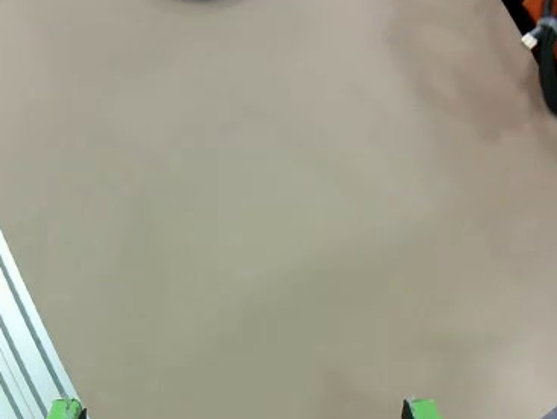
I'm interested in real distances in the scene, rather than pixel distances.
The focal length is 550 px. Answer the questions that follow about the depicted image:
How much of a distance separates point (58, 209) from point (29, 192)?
32 millimetres

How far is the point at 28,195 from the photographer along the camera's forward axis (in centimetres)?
45.8

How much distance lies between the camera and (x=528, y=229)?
1.819ft

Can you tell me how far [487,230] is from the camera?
0.543 metres

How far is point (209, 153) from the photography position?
49.7 cm

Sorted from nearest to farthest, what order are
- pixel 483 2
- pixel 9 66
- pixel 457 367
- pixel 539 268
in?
pixel 9 66 < pixel 457 367 < pixel 539 268 < pixel 483 2

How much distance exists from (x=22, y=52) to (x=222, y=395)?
373 millimetres

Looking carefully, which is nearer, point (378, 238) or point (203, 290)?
point (203, 290)

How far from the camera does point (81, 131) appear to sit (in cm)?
47.7

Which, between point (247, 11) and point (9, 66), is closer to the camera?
point (9, 66)

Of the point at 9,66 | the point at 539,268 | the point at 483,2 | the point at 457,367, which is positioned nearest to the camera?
the point at 9,66

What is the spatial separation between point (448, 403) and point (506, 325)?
101 mm

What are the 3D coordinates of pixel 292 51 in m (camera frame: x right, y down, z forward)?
(0.016, -0.155, 0.530)

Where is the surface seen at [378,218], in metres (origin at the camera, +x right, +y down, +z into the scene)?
(0.094, 0.007, 0.520)

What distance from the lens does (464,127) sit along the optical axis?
55.6 centimetres

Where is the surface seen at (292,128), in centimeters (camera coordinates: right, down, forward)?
(1.4, -7.6, 51.7)

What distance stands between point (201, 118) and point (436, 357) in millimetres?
317

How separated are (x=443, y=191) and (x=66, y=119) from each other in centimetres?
36.7

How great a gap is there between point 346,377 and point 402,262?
0.120 metres

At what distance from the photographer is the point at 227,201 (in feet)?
1.618

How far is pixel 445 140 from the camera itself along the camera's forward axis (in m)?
0.548

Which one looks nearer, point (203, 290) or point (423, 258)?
point (203, 290)

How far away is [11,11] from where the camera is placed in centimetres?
48.2
